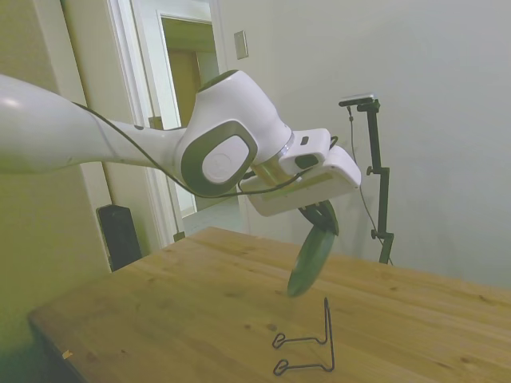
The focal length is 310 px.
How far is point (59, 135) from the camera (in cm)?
35.0
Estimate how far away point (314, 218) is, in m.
0.564
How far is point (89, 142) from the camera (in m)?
0.421
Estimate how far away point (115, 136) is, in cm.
45.8
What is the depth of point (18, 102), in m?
0.316
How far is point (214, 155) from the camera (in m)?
0.405
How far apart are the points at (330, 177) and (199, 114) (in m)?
0.217
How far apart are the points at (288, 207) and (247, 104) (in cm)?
20.7
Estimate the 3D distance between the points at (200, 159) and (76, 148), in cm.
15.3
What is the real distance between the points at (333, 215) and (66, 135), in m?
0.427
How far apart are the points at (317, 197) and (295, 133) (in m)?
0.110
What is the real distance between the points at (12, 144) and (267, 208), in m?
0.378
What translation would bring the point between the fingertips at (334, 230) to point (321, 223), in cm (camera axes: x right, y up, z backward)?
-3.0, 1.6, 2.0
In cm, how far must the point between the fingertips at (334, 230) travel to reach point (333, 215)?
3.9
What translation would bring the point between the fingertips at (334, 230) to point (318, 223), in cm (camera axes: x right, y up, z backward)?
-3.4, 1.5, 1.8
